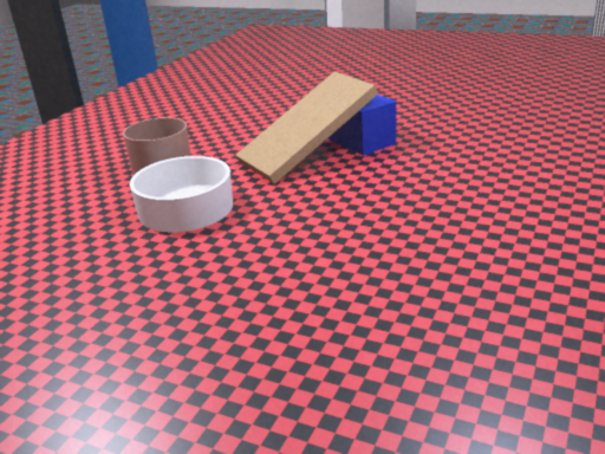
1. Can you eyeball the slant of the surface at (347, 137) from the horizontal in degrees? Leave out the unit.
90
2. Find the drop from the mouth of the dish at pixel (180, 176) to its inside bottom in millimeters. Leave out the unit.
36
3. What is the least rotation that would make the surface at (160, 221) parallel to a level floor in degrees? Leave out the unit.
87
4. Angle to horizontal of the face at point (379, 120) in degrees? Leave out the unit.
90
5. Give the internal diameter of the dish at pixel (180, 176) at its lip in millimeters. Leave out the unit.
107
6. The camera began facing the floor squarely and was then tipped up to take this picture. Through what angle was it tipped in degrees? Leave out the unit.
60
